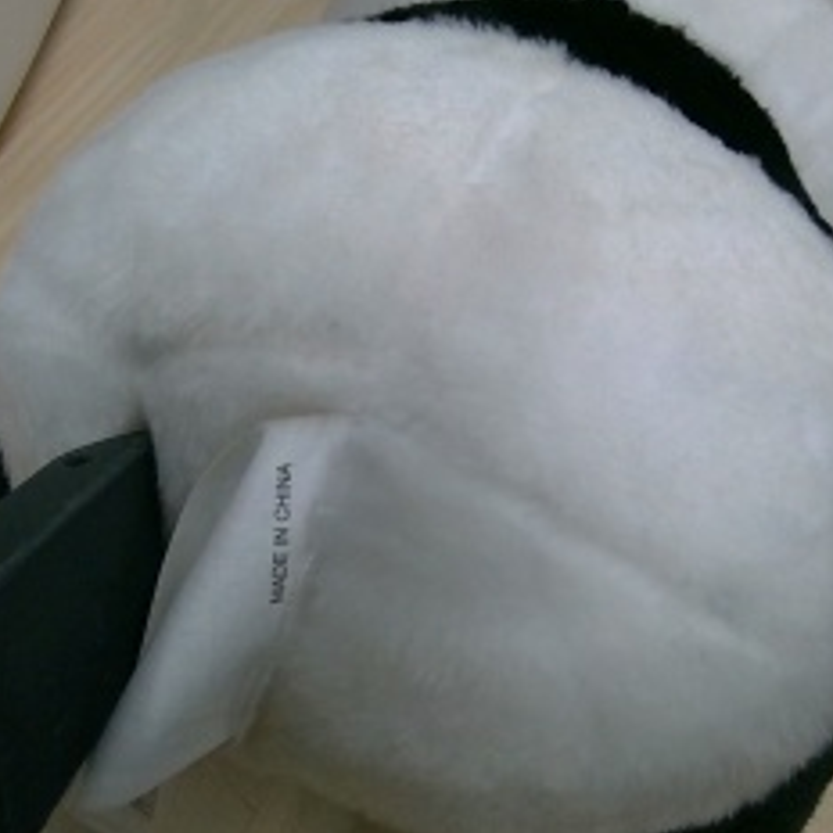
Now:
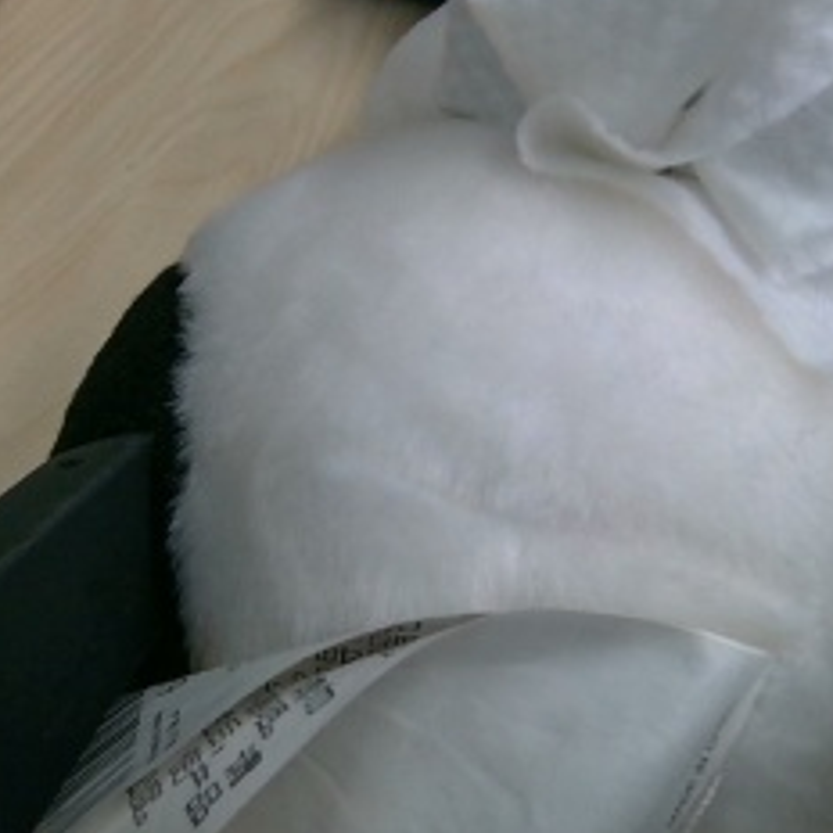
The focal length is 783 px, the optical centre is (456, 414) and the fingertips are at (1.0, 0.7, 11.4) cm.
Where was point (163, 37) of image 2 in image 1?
[217, 32]
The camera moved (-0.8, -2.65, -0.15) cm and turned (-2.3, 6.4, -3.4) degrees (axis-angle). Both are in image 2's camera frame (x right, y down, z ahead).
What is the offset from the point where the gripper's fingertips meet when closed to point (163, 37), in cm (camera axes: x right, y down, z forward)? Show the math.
In image 1: (217, 32)
Lens distortion: small
Without the rotation = (217, 32) rotated by (2.3, -6.4, 3.4) degrees = (137, -42)
Disparity in y = -42 − 37 = -79 px
Pixels from centre = -42 − 414 = -456 px
Depth = (focal length × move down − pixels from centre × move ahead) / disparity = (783 × (-2.65) − (-456) × (-0.15)) / (-79) = (-2074.95 − 68.4) / (-79) = -2143.35 / (-79) = 27.1 cm
Right of the camera ≈ -10.2 cm
Down from the camera ≈ -13.2 cm
From the fingertips = (right, down, depth) − fingertips = (-10.2, -13.2, 27.1) − (1.0, 0.7, 11.4) = (-11.2, -13.9, 15.7) cm
Between the fingers? no
